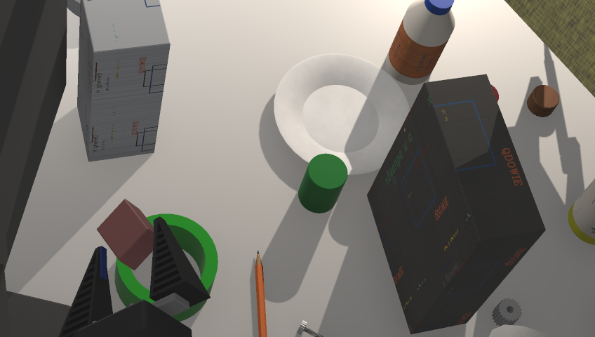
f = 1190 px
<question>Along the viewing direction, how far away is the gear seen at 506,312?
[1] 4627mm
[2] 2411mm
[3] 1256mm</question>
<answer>[3]</answer>
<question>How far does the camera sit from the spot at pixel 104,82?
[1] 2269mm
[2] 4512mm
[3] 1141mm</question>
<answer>[3]</answer>
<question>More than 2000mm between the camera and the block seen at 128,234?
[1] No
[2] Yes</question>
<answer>[1]</answer>
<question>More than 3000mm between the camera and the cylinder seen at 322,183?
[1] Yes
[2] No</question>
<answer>[2]</answer>
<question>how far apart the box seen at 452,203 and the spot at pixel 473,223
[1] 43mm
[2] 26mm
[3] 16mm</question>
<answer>[1]</answer>
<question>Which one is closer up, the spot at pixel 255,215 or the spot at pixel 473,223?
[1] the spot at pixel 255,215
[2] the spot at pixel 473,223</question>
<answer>[2]</answer>
